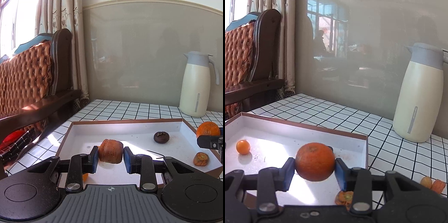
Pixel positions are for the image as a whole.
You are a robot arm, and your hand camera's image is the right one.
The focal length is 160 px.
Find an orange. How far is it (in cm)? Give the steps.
Location: (315, 162)
Endpoints: (294, 162), (335, 162)
Span in the image = 335 - 294 = 41 px
Physical span ≈ 3.4 cm
Distance = focal length · physical span / span in the image = 160 · 3.4 / 41 = 13.3 cm
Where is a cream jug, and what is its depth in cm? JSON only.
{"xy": [424, 96], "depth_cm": 33.4}
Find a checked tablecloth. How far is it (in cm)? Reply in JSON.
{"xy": [415, 156], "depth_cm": 33.7}
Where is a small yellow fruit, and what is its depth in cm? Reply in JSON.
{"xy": [426, 181], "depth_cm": 23.2}
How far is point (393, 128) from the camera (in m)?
0.45
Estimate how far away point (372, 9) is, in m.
0.43
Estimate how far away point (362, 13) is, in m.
0.46
